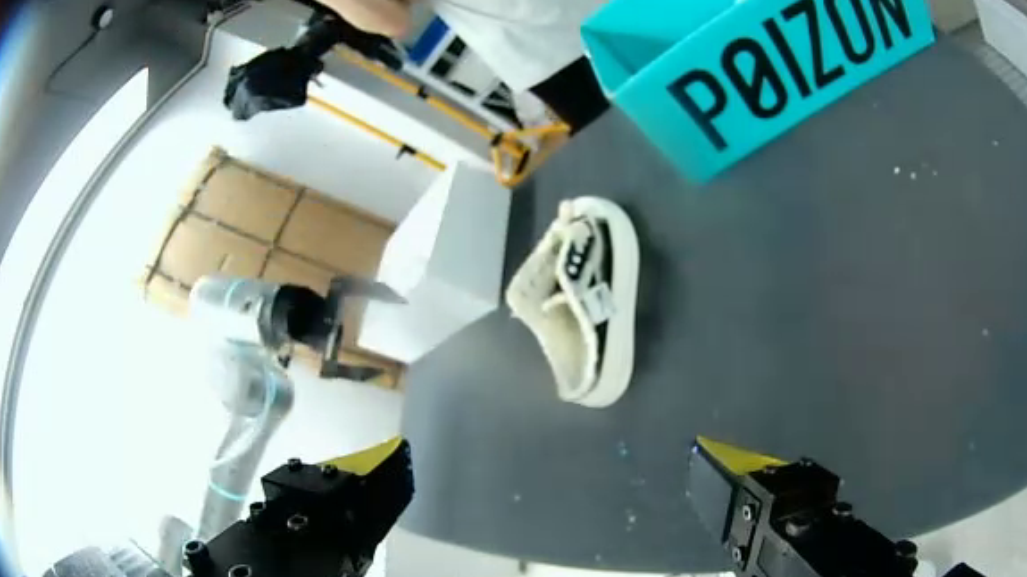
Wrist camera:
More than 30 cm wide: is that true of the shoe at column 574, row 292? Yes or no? no
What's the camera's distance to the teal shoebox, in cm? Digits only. 26.7
